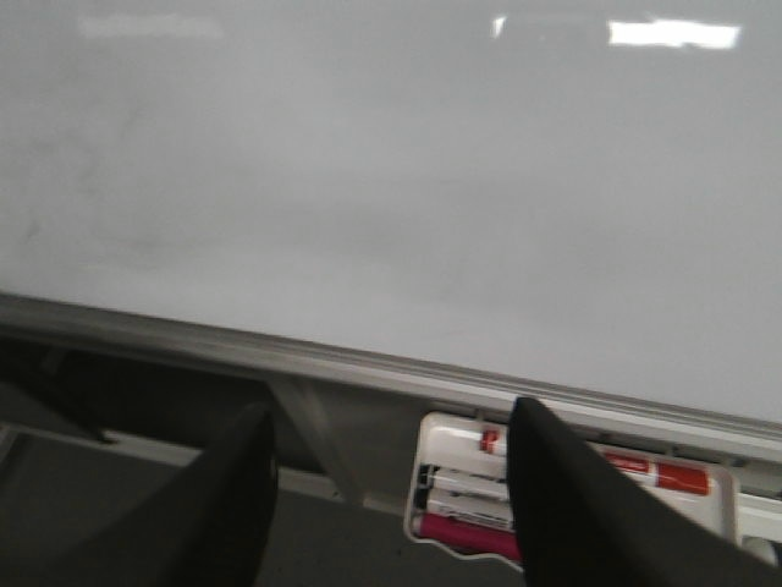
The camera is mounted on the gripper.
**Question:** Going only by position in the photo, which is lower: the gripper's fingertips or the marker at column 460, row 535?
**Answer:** The marker at column 460, row 535

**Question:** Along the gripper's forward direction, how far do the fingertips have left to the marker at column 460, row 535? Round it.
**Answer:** 0.21 m

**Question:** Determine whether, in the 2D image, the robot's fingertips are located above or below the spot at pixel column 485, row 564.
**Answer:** Above

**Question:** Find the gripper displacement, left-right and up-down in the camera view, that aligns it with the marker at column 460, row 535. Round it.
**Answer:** Right: 0.04 m, then down: 0.22 m

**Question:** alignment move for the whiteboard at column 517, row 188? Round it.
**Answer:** Right: 0.05 m, then up: 0.02 m

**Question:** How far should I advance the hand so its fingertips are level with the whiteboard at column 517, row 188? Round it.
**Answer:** 0.14 m

